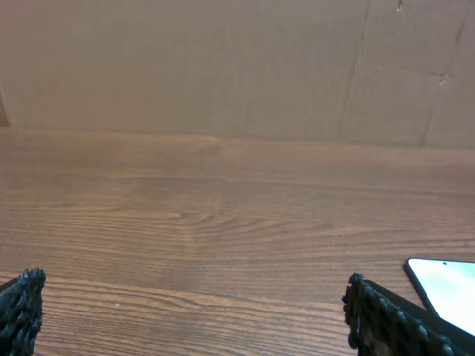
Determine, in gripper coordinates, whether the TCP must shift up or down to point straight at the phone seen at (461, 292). Down.
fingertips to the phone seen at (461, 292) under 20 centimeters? Nope.
